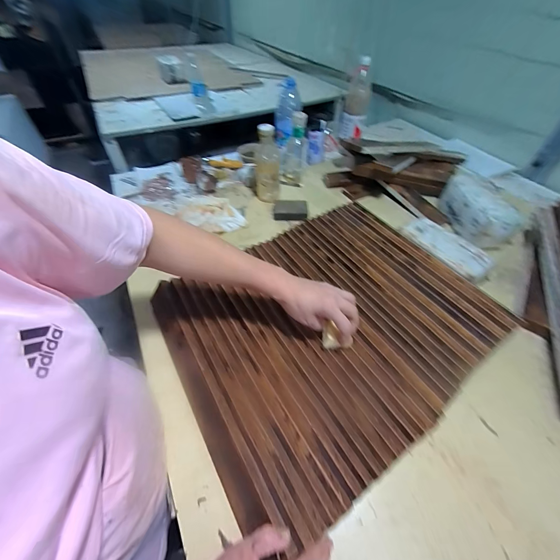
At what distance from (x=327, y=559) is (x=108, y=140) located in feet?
5.15

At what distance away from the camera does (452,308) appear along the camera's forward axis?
517 mm

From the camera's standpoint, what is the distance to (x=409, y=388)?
16.19 inches

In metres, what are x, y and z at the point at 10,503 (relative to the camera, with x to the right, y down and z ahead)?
(-0.164, 0.136, 0.160)

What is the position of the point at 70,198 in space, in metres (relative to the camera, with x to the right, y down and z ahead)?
(-0.179, -0.070, 0.225)

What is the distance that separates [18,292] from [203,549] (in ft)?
1.20

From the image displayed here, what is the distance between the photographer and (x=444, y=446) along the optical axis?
406mm

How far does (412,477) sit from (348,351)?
194mm

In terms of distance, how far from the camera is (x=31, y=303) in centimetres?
19.6

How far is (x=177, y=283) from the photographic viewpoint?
1.775ft

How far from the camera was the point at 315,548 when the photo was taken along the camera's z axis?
31.2 cm

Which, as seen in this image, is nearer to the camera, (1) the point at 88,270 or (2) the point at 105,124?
(1) the point at 88,270

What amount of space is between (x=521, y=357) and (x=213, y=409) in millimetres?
573

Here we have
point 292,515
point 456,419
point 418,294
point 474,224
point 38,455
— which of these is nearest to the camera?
point 38,455

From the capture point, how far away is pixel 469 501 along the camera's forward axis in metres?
0.37

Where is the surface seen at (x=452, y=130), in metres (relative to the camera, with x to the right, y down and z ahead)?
(0.825, -0.712, 1.256)

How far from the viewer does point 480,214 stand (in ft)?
2.16

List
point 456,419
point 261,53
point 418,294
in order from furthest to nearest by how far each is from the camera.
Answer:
point 261,53, point 418,294, point 456,419

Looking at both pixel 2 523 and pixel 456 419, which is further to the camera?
pixel 456 419

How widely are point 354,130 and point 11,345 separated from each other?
3.743 ft

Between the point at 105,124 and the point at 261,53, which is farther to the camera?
the point at 261,53

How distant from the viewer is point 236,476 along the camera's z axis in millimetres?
375

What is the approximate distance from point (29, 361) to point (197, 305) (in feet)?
1.04
